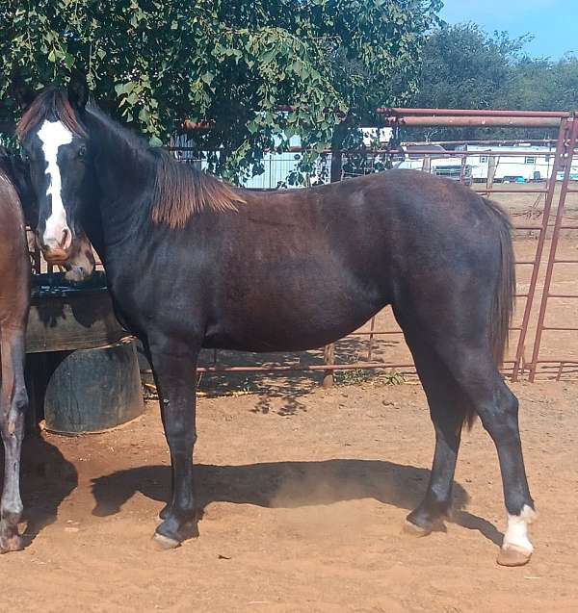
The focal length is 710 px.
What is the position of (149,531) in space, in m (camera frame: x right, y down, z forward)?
(-0.78, 1.26, 3.97)

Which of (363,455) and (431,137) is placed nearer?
(363,455)

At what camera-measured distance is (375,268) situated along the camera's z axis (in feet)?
12.2

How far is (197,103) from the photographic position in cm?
520

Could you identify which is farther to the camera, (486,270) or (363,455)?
(363,455)

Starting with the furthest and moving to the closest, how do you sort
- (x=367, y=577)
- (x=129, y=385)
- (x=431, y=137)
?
(x=431, y=137) > (x=129, y=385) > (x=367, y=577)

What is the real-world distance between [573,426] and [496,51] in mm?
41566

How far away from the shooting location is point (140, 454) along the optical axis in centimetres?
514

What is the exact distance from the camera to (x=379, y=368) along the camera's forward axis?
6.87 metres

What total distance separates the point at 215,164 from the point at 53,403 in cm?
239

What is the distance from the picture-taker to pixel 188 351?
12.4 feet

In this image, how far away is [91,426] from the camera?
5.46m

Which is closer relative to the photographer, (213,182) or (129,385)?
(213,182)

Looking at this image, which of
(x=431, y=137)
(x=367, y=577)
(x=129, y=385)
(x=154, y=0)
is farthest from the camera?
(x=431, y=137)

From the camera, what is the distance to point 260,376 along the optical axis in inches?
274

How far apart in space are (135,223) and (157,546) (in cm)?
172

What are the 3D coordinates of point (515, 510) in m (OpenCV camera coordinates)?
(1.17, 1.05, 3.66)

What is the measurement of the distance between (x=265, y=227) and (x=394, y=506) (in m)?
1.89

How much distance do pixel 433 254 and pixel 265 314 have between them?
0.93 meters

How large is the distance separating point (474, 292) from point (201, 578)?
1943mm

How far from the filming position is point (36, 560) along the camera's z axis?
3559 mm

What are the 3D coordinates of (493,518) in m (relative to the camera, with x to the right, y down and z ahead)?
(1.19, 1.24, 4.15)

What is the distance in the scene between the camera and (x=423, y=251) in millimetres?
3604
